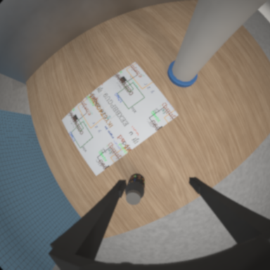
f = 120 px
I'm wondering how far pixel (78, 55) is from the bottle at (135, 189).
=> Close to 46.3 centimetres.
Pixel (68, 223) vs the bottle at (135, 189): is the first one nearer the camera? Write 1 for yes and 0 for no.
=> 0
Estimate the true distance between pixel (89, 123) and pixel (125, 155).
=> That's roughly 14.3 centimetres.
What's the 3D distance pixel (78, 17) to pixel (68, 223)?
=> Roughly 91.9 centimetres.
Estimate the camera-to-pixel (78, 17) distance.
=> The depth is 27.9 centimetres.
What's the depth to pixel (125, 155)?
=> Pixel (125, 155) sits about 34.1 centimetres away.
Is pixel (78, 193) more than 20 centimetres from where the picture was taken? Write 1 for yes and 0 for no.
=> 1
